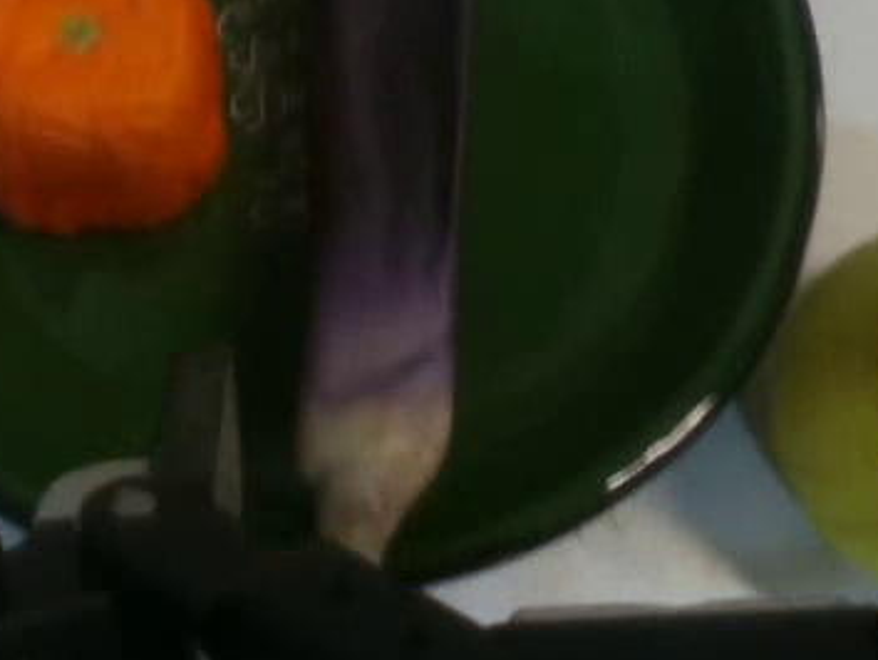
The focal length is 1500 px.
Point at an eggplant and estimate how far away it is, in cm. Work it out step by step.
Position in the image: (383, 88)
Edge pixels: (315, 137), (464, 143)
Span in pixels = √((464 − 315)² + (143 − 137)²) = 149 px
Physical span ≈ 3.1 cm
Distance from the camera = focal length × physical span ÷ span in pixels = 1500 × 3.1 ÷ 149 = 31.2 cm
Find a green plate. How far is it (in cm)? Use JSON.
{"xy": [653, 140], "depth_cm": 33.5}
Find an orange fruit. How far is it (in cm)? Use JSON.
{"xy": [88, 78], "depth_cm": 29.1}
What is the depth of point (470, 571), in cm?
28.1
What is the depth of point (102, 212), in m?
0.31
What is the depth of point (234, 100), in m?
0.34
